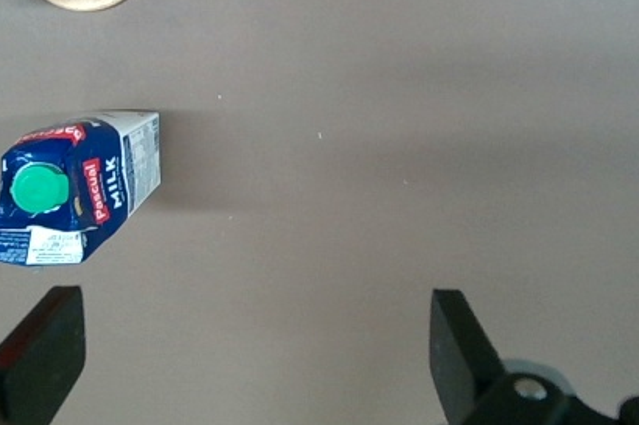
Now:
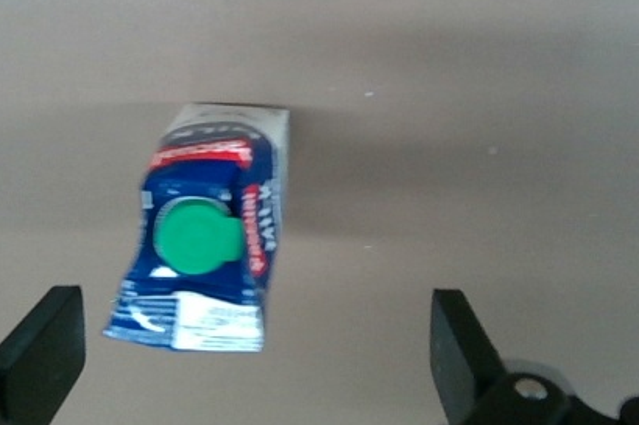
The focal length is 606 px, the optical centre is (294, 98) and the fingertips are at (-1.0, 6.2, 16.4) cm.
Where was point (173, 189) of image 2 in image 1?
[25, 158]
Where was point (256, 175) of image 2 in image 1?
[99, 151]
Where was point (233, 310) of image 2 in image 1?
[64, 236]
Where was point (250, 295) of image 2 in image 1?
[74, 223]
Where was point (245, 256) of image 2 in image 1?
[76, 202]
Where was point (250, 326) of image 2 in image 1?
[75, 245]
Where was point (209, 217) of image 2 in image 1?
[47, 175]
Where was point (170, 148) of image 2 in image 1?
[30, 133]
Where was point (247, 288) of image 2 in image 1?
[73, 220]
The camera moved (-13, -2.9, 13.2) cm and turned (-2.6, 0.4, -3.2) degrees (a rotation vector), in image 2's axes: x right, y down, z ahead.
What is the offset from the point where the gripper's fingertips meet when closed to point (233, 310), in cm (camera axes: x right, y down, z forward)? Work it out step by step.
Same point in image 1: (64, 236)
Lens distortion: small
Without the rotation = (64, 236) rotated by (2.6, -0.4, 3.2) degrees = (55, 195)
Disparity in x = 55 - 233 = -178 px
Pixels from centre = 55 - 294 = -239 px
Depth = (focal length * move right - pixels from centre * move ahead) / disparity = (606 * (-13) - (-239) * 13.2) / (-178) = (-7878 - (-3154.8)) / (-178) = -4723.2 / (-178) = 26.5 cm
Right of the camera = (x - centre x) * depth / focal length = (233 - 294) * 26.5 / 606 = -2.7 cm
Down from the camera = (y - centre y) * depth / focal length = (310 - 98) * 26.5 / 606 = 9.3 cm
Offset = (right, down, depth) - fingertips = (-2.7, 9.3, 26.5) - (-1.0, 6.2, 16.4) = (-1.7, 3.1, 10.1) cm
Is that point where the fingertips would close? no
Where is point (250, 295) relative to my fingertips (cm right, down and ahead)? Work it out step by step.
Same point in image 1: (74, 223)
Lens distortion: small
Without the rotation = (74, 223) rotated by (2.6, -0.4, 3.2) degrees = (65, 182)
Disparity in x = 65 - 250 = -185 px
Pixels from centre = 65 - 294 = -229 px
Depth = (focal length * move right - pixels from centre * move ahead) / disparity = (606 * (-13) - (-229) * 13.2) / (-185) = (-7878 - (-3022.8)) / (-185) = -4855.2 / (-185) = 26.2 cm
Right of the camera = (x - centre x) * depth / focal length = (250 - 294) * 26.2 / 606 = -1.9 cm
Down from the camera = (y - centre y) * depth / focal length = (295 - 98) * 26.2 / 606 = 8.5 cm
Offset = (right, down, depth) - fingertips = (-1.9, 8.5, 26.2) - (-1.0, 6.2, 16.4) = (-0.9, 2.3, 9.8) cm
Is that point where the fingertips would close? no
